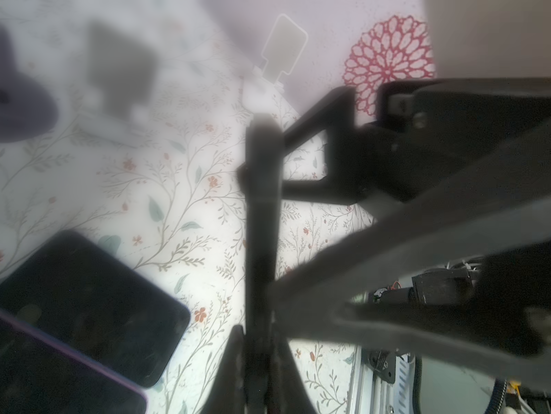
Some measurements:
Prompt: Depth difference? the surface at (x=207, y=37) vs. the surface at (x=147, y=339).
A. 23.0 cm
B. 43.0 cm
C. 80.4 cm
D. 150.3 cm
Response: A

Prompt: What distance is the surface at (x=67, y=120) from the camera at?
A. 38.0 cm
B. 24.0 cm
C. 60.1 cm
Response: B

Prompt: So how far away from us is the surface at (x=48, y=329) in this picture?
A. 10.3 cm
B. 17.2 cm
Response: B

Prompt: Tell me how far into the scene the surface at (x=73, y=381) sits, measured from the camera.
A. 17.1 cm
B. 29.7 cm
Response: A

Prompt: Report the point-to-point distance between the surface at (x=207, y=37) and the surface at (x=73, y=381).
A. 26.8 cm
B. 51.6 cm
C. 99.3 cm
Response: B

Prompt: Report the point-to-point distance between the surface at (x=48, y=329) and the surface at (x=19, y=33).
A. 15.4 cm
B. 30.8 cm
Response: B

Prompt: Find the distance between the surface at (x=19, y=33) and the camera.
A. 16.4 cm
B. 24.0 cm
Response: B

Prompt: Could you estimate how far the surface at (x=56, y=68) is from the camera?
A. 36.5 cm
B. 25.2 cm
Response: B

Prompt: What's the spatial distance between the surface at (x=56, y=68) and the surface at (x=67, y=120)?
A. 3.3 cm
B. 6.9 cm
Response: B

